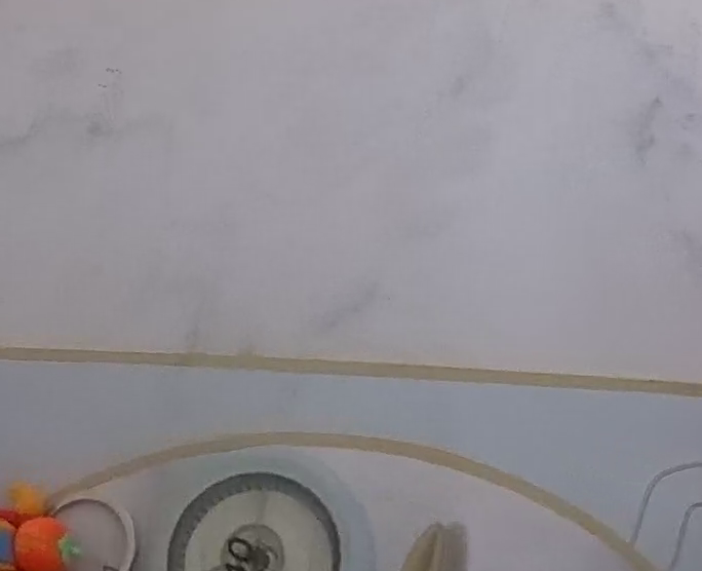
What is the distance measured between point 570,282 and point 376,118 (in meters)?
0.085

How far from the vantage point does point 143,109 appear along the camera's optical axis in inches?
10.34

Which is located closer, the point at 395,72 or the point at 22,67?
the point at 395,72

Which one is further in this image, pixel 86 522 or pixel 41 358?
pixel 41 358

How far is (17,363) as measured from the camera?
0.208 meters

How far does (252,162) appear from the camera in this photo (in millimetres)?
243

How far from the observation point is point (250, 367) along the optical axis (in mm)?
202

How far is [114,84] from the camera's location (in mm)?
273

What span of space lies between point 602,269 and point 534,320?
0.092 ft

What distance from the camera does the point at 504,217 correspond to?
0.224 m

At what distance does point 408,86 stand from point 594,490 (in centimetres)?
14.8

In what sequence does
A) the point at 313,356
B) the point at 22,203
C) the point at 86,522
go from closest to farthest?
the point at 86,522, the point at 313,356, the point at 22,203

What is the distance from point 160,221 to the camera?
23.3cm

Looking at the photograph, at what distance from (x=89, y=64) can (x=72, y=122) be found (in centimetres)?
3.4

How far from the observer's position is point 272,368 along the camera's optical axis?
201 millimetres

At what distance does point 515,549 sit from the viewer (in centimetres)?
17.0

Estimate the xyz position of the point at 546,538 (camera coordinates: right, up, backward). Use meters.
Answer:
(0.048, -0.059, -0.171)

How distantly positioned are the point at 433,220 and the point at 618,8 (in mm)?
135

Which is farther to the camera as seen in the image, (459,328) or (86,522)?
(459,328)

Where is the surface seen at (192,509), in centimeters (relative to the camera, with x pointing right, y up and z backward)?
(-3.6, -5.0, -16.5)

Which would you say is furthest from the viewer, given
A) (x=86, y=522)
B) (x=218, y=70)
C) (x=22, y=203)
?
(x=218, y=70)

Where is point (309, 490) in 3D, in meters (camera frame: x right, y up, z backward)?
(-0.009, -0.046, -0.167)

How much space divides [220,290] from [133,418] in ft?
0.146
